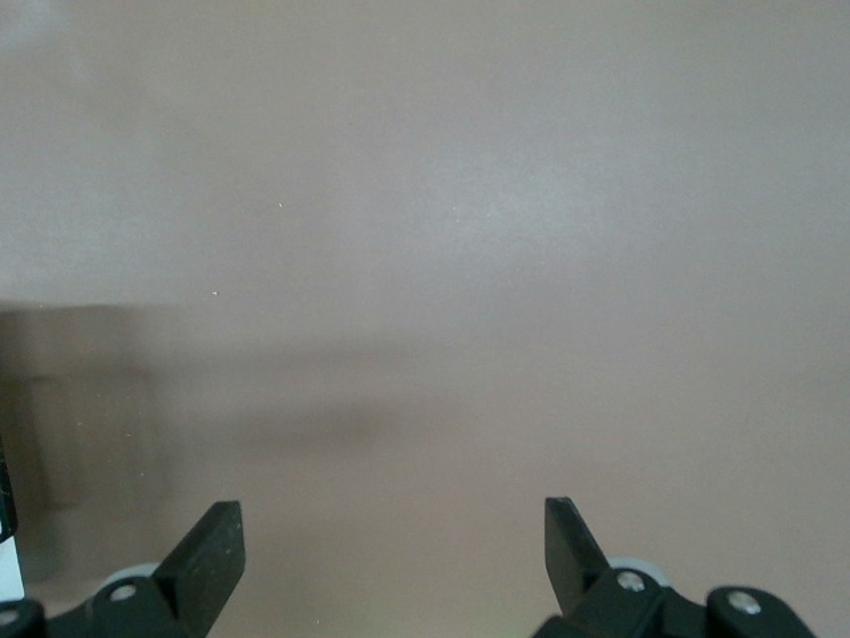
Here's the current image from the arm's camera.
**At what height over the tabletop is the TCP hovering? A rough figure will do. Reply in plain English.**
The fingertips are 48 centimeters off the tabletop.

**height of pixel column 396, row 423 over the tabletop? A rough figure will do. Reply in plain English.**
Relative to the tabletop, the height of pixel column 396, row 423 is 0 centimeters.

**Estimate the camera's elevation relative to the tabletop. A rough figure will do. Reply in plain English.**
The lens's height over the tabletop is 64 centimeters.

